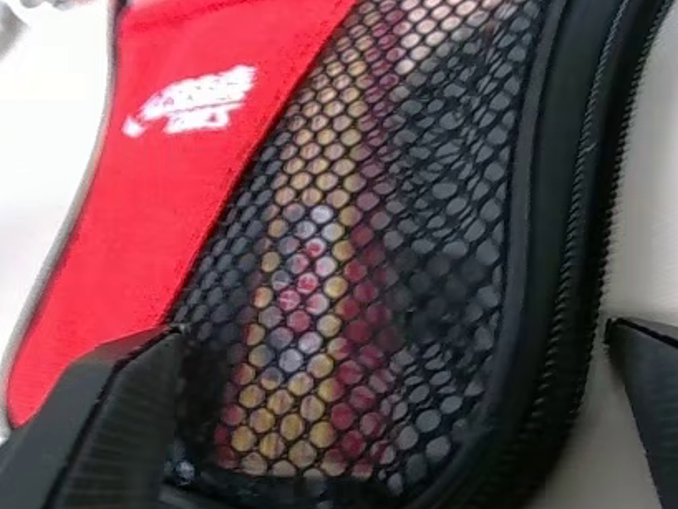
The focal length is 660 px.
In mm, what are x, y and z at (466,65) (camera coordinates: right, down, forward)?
(22, -32, 113)

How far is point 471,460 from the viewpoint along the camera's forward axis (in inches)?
3.33

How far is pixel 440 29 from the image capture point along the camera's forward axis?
4.74 inches

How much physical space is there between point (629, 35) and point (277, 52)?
0.067 metres

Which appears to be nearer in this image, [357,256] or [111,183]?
[357,256]

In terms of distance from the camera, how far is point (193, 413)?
0.109 m

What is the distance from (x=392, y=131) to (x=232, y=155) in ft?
0.108

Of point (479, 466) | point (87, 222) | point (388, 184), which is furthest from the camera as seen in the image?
point (87, 222)

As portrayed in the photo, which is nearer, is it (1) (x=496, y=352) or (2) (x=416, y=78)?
(1) (x=496, y=352)

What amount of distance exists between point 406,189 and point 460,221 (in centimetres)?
1.3

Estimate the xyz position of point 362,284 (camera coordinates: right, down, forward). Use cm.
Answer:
(0.4, 0.5, 10.4)

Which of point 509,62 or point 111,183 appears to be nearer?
point 509,62

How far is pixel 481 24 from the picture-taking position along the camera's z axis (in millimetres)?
115

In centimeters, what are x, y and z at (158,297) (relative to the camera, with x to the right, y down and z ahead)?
(-3.4, 0.8, 12.3)

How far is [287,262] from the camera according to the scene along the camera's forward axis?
4.43 inches

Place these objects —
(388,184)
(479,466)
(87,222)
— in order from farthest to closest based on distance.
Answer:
(87,222)
(388,184)
(479,466)

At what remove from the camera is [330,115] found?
12.3cm

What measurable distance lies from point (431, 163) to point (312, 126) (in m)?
0.027

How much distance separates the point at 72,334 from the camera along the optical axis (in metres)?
0.135

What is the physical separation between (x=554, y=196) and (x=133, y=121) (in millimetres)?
100

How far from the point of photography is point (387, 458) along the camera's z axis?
0.091 metres

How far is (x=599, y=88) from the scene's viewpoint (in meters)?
0.101

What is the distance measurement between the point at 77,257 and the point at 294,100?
0.200ft
